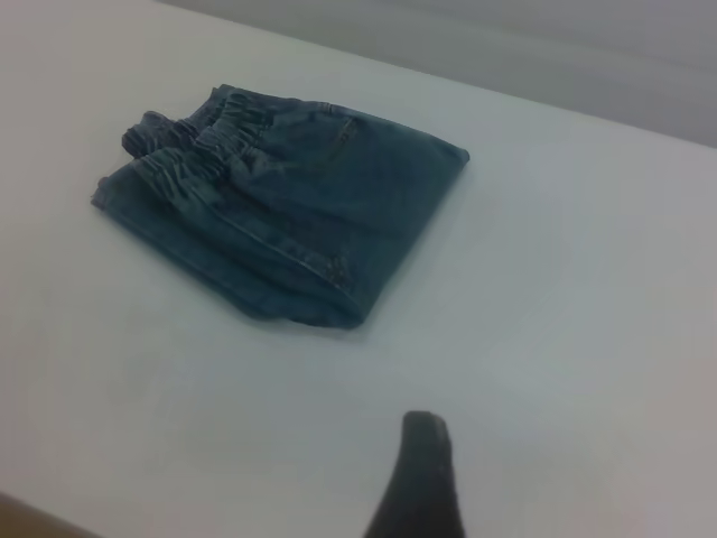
1. What is the Euclidean distance between the spot at x=83, y=223 and the spot at x=254, y=460, in mm?
Roughly 278 millimeters
2. Please report the distance between the lens and the spot at x=324, y=17. Answer in mm.
Roughly 856 millimeters
3. How distant is the spot at x=334, y=511 from the spot at x=324, y=17, in mm?
Roughly 619 millimeters
4. What's the camera's distance to the spot at x=334, y=511, in mm?
Roughly 470 millimeters
5. Compute the depth of the spot at x=83, y=223 in camera coordinates. Answer in mm.
Roughly 616 millimeters
6. Let me know the depth of the spot at x=267, y=72. Answer in mm.
Roughly 767 millimeters
7. how far is the spot at x=708, y=406 from the spot at x=267, y=72 in real life
Answer in mm.
Roughly 548 millimeters
